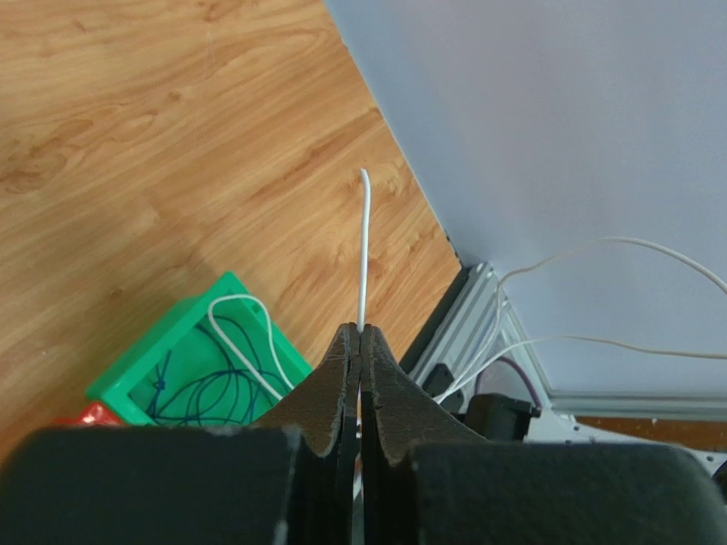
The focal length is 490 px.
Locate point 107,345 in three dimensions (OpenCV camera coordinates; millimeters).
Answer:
(-189, 54, 361)

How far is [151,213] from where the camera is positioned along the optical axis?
1.313 feet

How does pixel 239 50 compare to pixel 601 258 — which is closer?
pixel 239 50

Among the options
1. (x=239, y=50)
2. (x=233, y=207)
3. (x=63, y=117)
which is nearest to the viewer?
(x=63, y=117)

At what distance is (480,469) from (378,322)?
548mm

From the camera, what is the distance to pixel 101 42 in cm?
39.2

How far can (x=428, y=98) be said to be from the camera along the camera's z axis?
2.197 ft

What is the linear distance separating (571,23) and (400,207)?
28.1 cm

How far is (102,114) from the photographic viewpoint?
0.384 metres

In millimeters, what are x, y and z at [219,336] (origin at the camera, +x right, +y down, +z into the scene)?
(-124, 55, 421)

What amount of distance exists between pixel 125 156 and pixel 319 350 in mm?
254

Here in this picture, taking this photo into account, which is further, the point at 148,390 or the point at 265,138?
the point at 265,138

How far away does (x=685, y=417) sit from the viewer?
734mm

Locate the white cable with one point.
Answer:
[364, 244]

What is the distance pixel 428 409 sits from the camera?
84 millimetres

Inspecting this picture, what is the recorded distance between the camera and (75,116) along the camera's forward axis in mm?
370

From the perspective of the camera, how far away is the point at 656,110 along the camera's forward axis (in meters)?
0.540

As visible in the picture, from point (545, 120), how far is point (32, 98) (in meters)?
0.534
